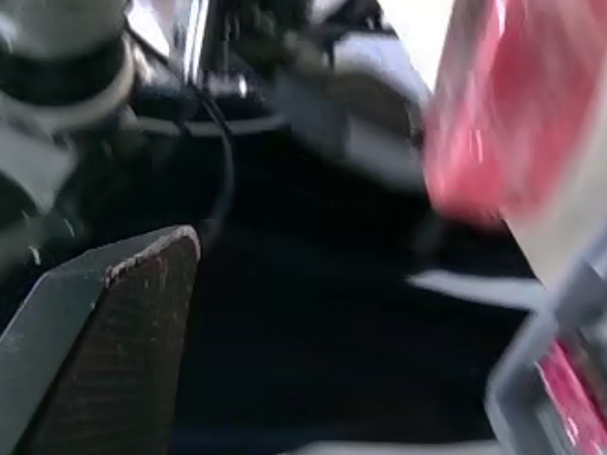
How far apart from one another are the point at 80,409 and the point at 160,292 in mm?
24

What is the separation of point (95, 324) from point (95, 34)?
0.243m

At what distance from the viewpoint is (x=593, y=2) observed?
0.408 feet

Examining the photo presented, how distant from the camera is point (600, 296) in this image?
264 mm

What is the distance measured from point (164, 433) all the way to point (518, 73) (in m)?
0.088

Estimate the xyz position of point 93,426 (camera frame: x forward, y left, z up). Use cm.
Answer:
(7.1, 1.9, -1.8)

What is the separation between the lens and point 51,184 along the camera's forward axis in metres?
0.343

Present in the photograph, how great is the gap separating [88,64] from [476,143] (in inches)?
8.20

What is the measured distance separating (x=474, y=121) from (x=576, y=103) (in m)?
0.020

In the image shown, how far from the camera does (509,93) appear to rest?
0.133 meters

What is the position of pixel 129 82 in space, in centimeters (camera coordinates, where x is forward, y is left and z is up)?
(32.9, 7.6, 6.5)

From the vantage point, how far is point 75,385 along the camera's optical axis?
0.068m

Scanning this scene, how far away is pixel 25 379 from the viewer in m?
0.066

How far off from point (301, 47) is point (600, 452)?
0.173 metres

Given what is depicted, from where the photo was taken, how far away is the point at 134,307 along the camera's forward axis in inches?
3.22

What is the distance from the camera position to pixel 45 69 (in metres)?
0.297

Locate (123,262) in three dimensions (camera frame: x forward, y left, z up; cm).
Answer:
(8.2, 1.9, -0.4)

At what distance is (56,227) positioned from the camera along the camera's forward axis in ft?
1.148
